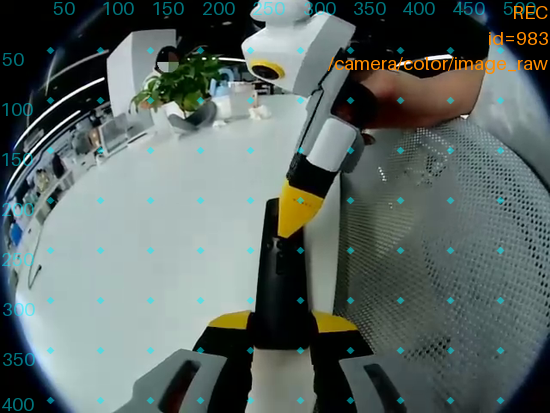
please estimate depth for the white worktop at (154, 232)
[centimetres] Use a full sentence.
The white worktop at (154, 232) appears at a camera distance of 18.1 cm.
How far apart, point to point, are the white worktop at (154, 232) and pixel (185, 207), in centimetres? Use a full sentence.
A straight line from the white worktop at (154, 232) to pixel (185, 207) would be 5.4 cm long.
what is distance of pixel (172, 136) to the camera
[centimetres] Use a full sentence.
Along the camera's viewing axis, pixel (172, 136) is 48.7 cm out.
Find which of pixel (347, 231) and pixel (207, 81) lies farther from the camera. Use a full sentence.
Between pixel (347, 231) and pixel (207, 81), the greater distance from the camera belongs to pixel (207, 81).
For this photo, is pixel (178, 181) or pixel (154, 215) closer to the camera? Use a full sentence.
For pixel (178, 181) versus pixel (154, 215), closer to the camera is pixel (154, 215).
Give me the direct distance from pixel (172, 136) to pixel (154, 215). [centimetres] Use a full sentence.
The segment joining pixel (172, 136) and pixel (154, 215) has a length of 45.1 cm.
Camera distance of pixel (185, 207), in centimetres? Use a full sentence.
The distance from the camera to pixel (185, 207) is 21.4 cm.
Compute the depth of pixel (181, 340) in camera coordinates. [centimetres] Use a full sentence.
Along the camera's viewing axis, pixel (181, 340) is 10.1 cm out.
